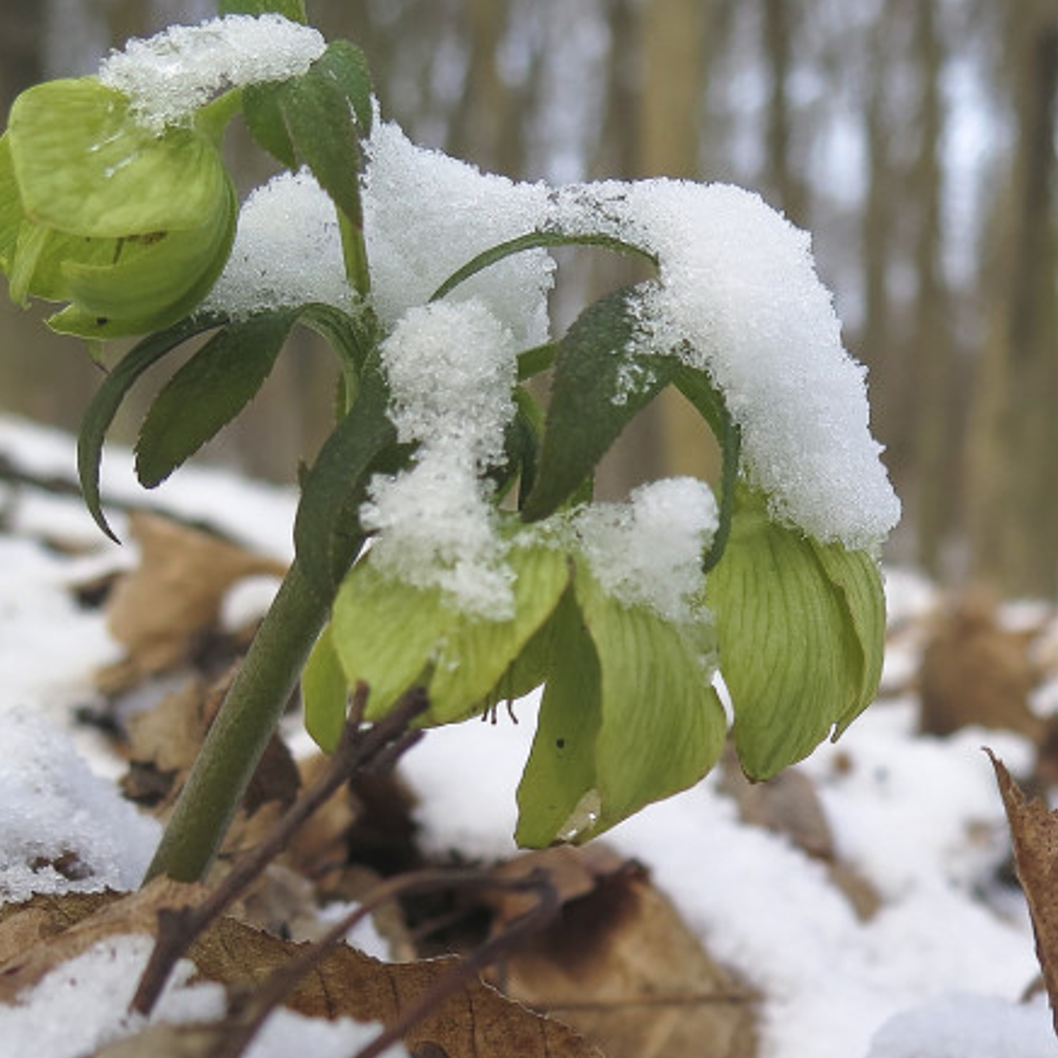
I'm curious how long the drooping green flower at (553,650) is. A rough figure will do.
It's about 34 millimetres long.
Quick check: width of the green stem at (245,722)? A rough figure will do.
5 millimetres
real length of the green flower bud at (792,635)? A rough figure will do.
It measures roughly 24 millimetres.
